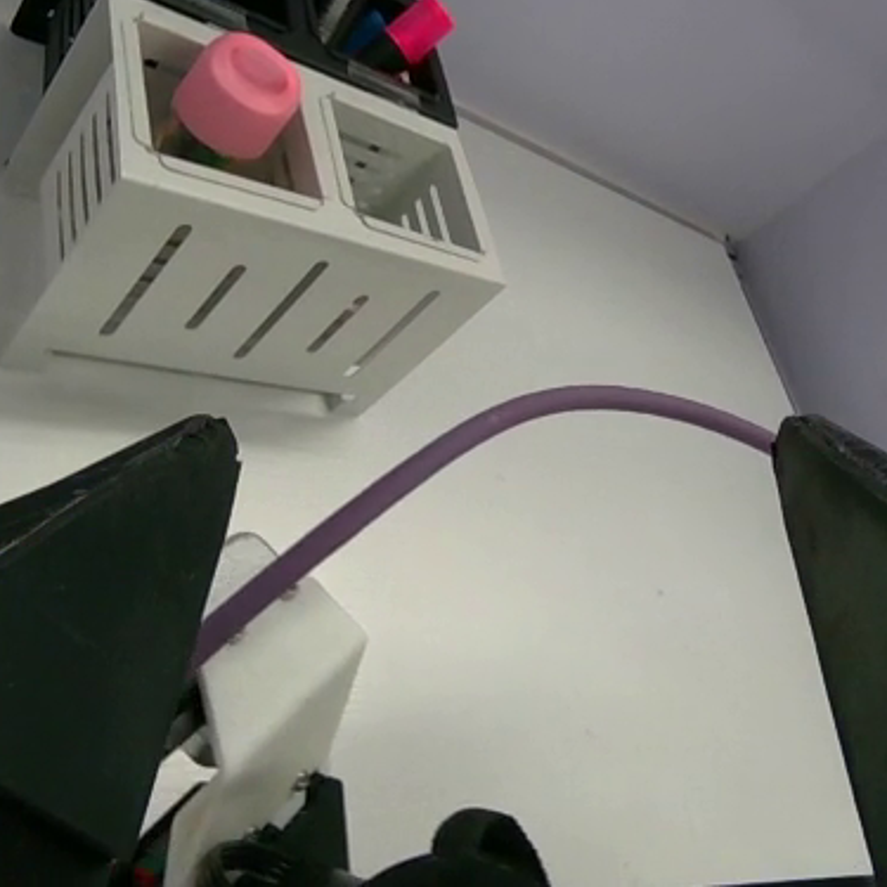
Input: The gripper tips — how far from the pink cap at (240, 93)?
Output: I'd put it at 262 millimeters.
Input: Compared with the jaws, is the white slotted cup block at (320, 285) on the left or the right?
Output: Left, no doubt.
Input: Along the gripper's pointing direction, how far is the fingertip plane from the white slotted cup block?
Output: 190 millimeters forward.
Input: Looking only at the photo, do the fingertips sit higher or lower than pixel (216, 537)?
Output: In the photo, the fingertips appear higher than pixel (216, 537).
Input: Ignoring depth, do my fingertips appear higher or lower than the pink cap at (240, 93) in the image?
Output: The fingertips are lower in the image.
